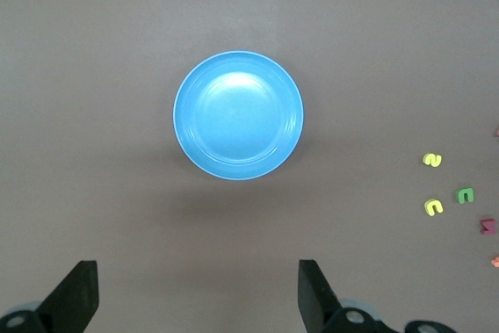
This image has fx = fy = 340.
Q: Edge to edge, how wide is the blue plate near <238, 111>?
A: 0.197 meters
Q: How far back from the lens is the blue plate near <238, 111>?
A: 0.534 meters
